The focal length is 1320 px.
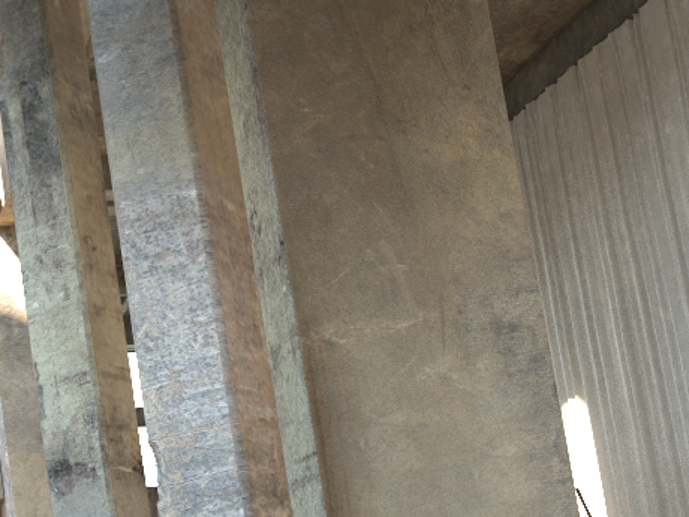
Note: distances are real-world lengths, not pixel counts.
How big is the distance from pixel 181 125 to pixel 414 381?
4.79 ft

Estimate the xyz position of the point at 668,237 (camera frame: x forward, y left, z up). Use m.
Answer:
(16.42, -3.97, 0.24)

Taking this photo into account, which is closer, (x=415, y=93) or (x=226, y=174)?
(x=226, y=174)

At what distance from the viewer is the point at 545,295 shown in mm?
18995

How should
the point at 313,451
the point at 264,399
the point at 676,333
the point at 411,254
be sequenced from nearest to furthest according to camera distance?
the point at 264,399 → the point at 313,451 → the point at 411,254 → the point at 676,333

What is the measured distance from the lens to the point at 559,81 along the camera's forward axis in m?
18.6

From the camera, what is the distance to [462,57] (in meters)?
5.69

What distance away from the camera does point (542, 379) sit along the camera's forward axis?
5343 mm

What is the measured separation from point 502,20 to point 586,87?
1.43 meters

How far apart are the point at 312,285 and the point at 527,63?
49.5 feet

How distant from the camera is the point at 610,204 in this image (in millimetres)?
17539

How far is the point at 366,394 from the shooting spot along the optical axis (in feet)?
16.5

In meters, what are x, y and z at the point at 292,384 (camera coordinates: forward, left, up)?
(5.06, 0.20, -0.48)

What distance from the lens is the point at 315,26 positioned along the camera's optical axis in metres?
5.47

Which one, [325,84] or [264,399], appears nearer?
[264,399]

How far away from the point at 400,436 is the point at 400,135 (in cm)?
124

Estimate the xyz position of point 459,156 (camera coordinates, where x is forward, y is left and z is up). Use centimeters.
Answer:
(553, -47, 41)

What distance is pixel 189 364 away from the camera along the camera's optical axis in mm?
4088

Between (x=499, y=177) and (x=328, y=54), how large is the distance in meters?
0.86

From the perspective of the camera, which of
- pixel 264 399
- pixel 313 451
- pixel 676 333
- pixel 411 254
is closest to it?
pixel 264 399

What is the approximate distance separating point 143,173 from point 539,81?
15612 millimetres

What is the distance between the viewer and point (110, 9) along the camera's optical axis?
4.46 metres
